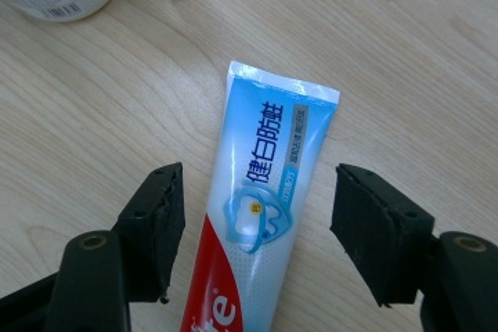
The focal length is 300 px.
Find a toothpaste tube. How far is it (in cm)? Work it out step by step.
Position in the image: (280, 107)
Endpoints: (209, 197), (300, 214)
Size in the image = sqrt((300 - 209)^2 + (214 - 197)^2) = 93 px
Actual size: about 4.2 cm
Depth = focal length * actual size / size in the image = 300 * 4.2 / 93 = 13.5 cm
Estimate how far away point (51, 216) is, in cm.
15.6
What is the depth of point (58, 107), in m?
0.160
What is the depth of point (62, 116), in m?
0.160
